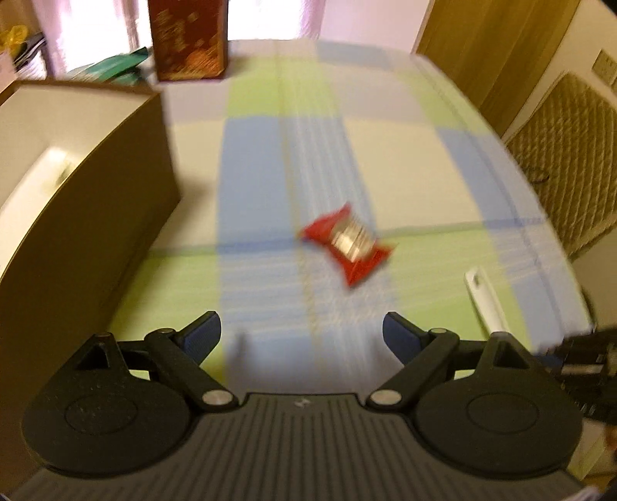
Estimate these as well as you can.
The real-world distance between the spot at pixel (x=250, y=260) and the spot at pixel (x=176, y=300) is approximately 7 cm.
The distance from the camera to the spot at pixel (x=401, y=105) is 38 cm.
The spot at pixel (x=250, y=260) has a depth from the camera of 23 cm.
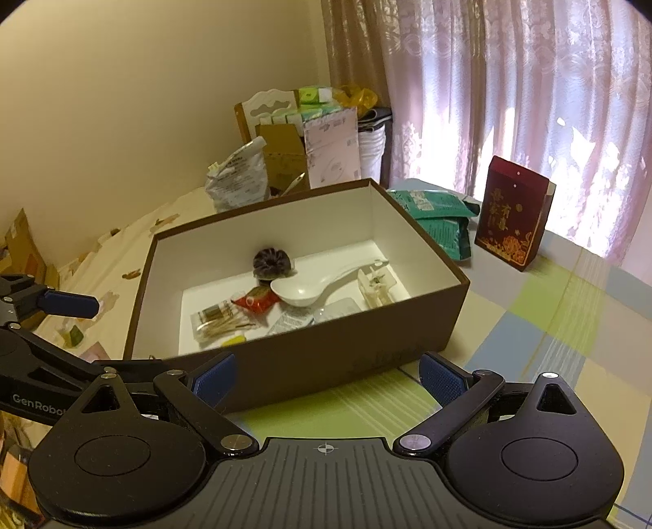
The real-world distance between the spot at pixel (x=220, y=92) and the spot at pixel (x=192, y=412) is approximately 177 cm.
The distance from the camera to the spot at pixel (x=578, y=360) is 29 cm.
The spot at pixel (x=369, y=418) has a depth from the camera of 30 cm.
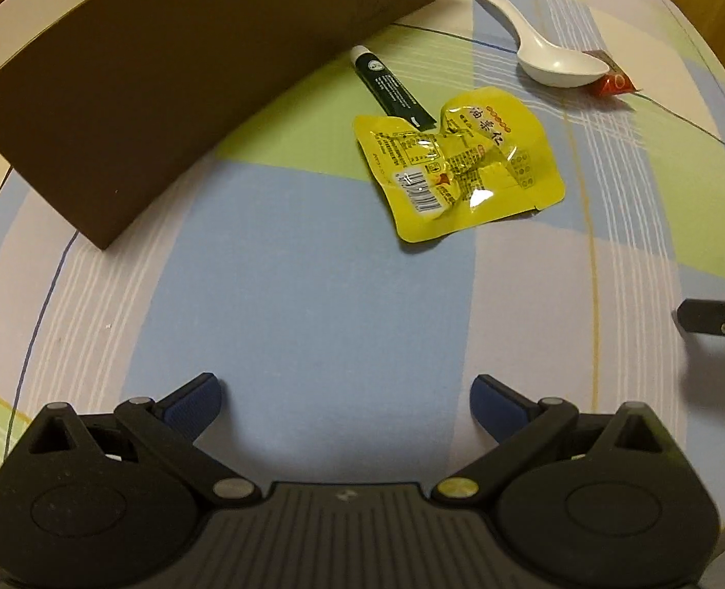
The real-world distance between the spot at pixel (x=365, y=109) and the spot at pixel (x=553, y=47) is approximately 18 cm.
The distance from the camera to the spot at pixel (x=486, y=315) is 17 cm.
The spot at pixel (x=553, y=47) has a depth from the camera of 23 cm.
